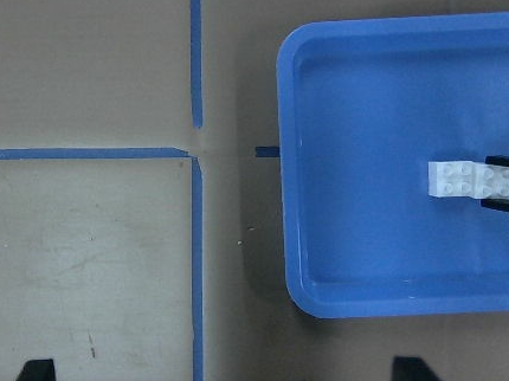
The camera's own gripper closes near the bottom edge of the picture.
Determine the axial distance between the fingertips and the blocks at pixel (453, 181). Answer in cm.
34.6
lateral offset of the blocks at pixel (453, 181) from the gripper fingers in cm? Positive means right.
23.1
